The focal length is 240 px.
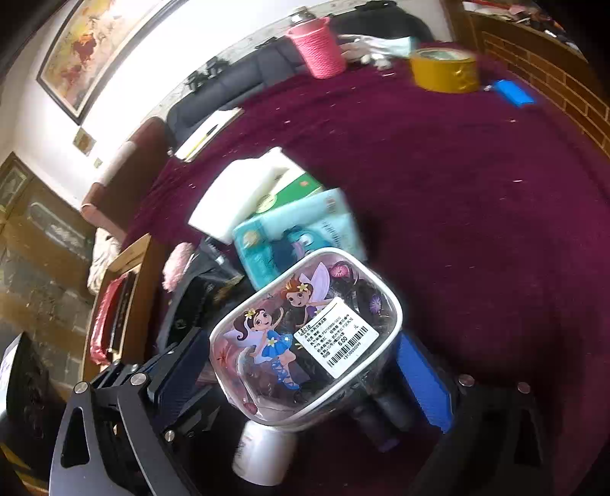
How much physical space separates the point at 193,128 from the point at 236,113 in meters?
1.140

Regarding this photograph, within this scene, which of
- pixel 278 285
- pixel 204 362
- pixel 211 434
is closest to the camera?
pixel 204 362

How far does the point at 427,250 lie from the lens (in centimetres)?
14.8

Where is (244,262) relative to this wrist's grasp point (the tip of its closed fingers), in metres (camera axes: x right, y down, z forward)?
(-0.038, -0.037, 0.022)

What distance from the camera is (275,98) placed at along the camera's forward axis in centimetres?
44.3

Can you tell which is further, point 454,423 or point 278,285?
point 278,285

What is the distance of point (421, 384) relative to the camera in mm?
75

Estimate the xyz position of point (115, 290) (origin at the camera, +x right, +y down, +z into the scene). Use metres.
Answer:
(-0.325, 0.049, 0.313)

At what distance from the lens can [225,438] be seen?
0.142 metres

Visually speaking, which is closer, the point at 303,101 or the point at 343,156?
the point at 343,156

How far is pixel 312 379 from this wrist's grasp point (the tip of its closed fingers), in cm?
3.9

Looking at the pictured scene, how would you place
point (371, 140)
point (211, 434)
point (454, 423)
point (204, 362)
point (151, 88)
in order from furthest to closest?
point (151, 88), point (371, 140), point (211, 434), point (204, 362), point (454, 423)

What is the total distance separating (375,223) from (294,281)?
0.095 metres

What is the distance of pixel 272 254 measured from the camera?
152 millimetres

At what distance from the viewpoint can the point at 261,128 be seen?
0.374 metres

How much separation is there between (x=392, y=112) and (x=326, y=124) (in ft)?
0.311

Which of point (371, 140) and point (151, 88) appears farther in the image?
point (151, 88)

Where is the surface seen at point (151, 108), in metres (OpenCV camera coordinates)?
(-1.240, -1.279, 1.319)

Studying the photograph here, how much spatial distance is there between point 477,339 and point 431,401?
2.75 inches

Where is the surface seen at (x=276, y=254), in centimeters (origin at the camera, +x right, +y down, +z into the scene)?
(-1.6, -0.6, 15.3)

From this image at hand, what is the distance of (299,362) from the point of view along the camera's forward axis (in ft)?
0.323

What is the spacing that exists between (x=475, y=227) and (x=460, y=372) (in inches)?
4.01

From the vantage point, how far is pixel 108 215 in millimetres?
1021

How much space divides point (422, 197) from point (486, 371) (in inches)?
5.46

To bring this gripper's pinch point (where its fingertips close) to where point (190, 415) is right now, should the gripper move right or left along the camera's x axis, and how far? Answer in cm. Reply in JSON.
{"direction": "left", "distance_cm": 6.8}

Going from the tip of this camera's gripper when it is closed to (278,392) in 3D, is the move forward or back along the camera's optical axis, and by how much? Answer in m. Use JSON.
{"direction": "back", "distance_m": 0.035}

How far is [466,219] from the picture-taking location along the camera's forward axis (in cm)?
14.1
